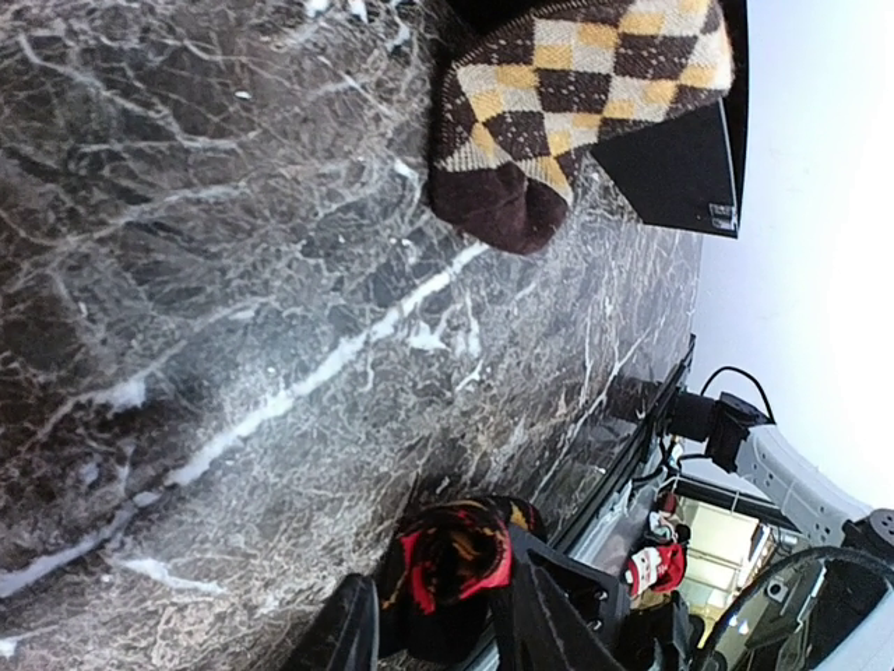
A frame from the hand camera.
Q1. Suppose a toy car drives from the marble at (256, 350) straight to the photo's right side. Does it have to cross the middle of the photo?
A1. yes

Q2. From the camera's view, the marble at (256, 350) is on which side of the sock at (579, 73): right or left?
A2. left

